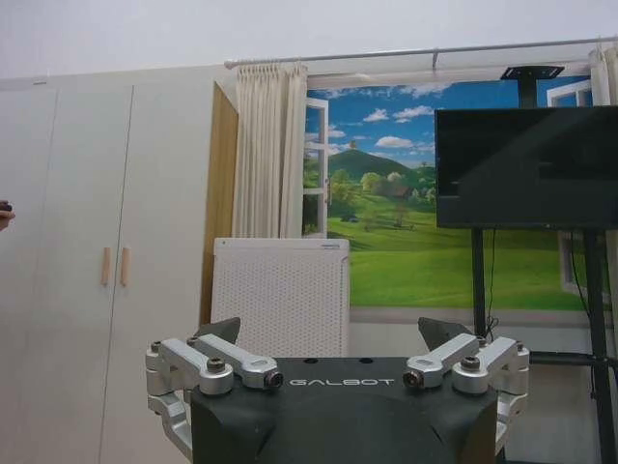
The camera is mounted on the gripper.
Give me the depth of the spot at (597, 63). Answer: about 1846 millimeters
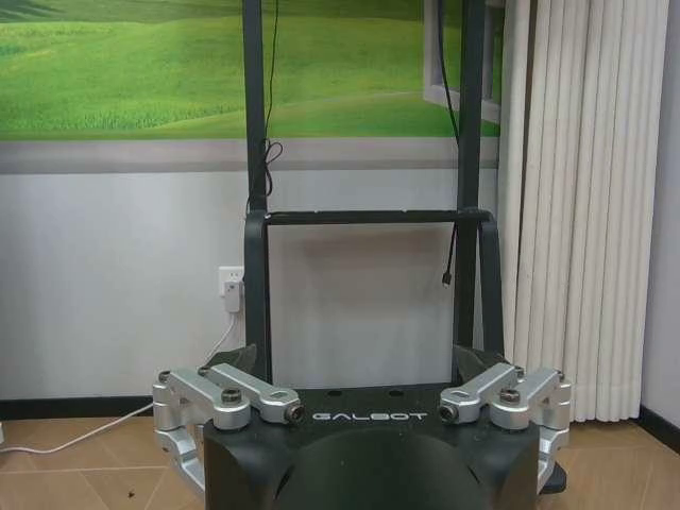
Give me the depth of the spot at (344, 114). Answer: about 1101 millimeters
